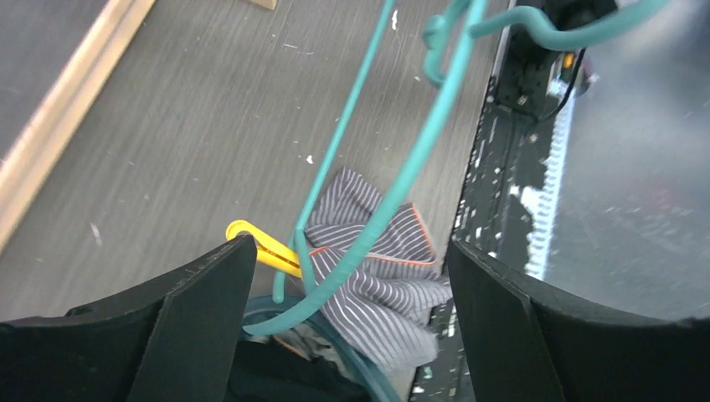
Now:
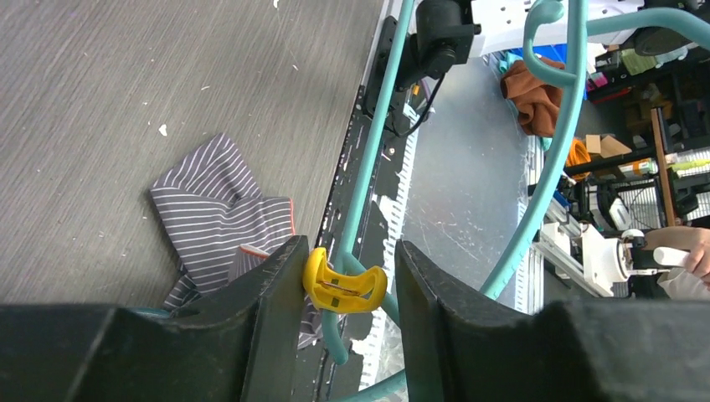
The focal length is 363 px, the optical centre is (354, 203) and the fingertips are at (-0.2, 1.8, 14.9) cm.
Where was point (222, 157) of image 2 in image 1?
[348, 187]
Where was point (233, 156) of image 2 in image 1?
[357, 183]
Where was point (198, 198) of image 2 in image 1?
[339, 226]
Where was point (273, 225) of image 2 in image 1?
[405, 232]
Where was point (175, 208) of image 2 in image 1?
[325, 240]
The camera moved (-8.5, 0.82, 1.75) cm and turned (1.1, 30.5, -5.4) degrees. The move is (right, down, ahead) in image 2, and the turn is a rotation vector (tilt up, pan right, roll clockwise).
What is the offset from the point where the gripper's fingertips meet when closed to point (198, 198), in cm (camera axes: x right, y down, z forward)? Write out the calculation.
Same point in image 1: (339, 226)
Lens distortion: small
Corrected for the turn = (339, 226) rotated by (-1.1, -30.5, 5.4) degrees = (116, 226)
Shift in x = 116 − 198 = -82 px
Pixels from centre = 116 − 354 = -238 px
Depth = (focal length × move right − pixels from centre × move ahead) / shift = (363 × (-8.5) − (-238) × 1.75) / (-82) = (-3085.5 − (-416.5)) / (-82) = -2669 / (-82) = 32.5 cm
Right of the camera = (x − centre x) × depth / focal length = (198 − 354) × 32.5 / 363 = -14.0 cm
Down from the camera = (y − centre y) × depth / focal length = (198 − 203) × 32.5 / 363 = -0.4 cm
From the fingertips = (right, down, depth) − fingertips = (-14.0, -0.4, 32.5) − (-0.2, 1.8, 14.9) = (-13.8, -2.2, 17.6) cm
Is that point where the fingertips would close? no
